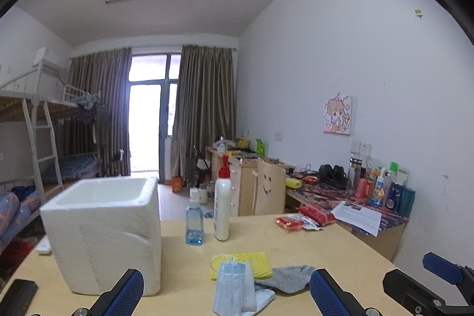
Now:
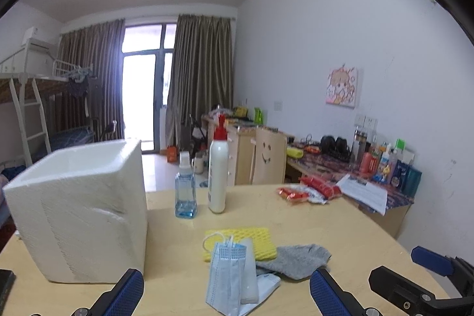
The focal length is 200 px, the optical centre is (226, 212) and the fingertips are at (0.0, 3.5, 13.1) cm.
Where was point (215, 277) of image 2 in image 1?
[221, 289]
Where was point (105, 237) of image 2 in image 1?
[132, 256]
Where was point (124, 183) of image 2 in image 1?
[150, 214]
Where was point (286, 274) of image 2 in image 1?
[280, 289]
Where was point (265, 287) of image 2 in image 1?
[262, 298]
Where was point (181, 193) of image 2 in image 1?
[191, 223]
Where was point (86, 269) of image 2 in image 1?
[111, 282]
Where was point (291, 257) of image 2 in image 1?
[285, 275]
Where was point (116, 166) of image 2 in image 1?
[144, 200]
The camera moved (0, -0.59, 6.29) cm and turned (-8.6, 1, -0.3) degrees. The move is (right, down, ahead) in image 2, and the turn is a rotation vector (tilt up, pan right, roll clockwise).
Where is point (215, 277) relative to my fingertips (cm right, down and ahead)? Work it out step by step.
Match in image 1: (221, 289)
Lens distortion: too large to triangulate
Estimated depth ≈ 21.7 cm
Right of the camera ≈ -1.2 cm
Down from the camera ≈ 7.3 cm
Offset = (right, down, depth) - fingertips = (-1.2, 7.3, 21.7) - (0.0, 3.5, 13.1) = (-1.2, 3.8, 8.6) cm
Would the fingertips close on that exact spot? no
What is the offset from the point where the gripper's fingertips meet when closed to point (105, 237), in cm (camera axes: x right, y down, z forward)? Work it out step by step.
Match in image 1: (132, 256)
Lens distortion: too large to triangulate
Estimated depth ≈ 19.2 cm
Right of the camera ≈ -13.5 cm
Down from the camera ≈ 2.8 cm
Offset = (right, down, depth) - fingertips = (-13.5, 2.8, 19.2) - (0.0, 3.5, 13.1) = (-13.5, -0.7, 6.1) cm
Would the fingertips close on that exact spot? no
